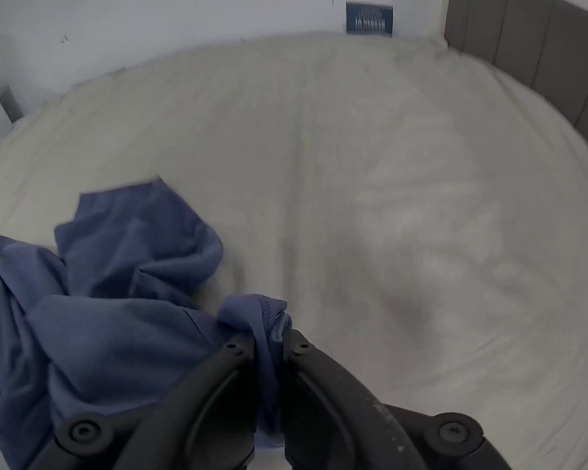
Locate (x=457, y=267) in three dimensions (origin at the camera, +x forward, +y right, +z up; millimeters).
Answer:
(163, 126, -26)

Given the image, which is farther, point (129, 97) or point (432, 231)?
point (129, 97)

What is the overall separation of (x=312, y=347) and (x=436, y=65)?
0.593 metres

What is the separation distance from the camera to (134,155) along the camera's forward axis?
25.6cm

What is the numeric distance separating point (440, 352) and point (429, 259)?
0.069 m

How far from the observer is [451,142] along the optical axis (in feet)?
0.771

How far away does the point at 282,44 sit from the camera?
0.530 meters

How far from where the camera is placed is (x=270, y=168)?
8.86 inches

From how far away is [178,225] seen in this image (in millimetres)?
188

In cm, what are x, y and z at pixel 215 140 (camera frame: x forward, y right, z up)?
(25.5, -8.8, 10.6)

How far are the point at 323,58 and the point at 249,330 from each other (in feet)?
1.667

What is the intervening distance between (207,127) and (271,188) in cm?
14.1

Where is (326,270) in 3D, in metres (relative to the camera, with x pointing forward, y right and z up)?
(0.170, 0.023, -0.025)

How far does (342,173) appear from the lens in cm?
21.6

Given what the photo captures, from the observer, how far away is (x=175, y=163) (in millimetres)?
239

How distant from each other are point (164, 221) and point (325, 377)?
0.177 m

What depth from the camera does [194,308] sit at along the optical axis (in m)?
0.152

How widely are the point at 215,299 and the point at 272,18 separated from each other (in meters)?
0.948

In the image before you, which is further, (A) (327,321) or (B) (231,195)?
(B) (231,195)

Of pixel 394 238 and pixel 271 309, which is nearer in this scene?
pixel 271 309

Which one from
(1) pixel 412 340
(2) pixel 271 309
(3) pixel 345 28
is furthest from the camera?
(3) pixel 345 28

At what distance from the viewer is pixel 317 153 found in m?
0.232

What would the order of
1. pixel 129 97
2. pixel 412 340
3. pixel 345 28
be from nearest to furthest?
pixel 412 340, pixel 129 97, pixel 345 28
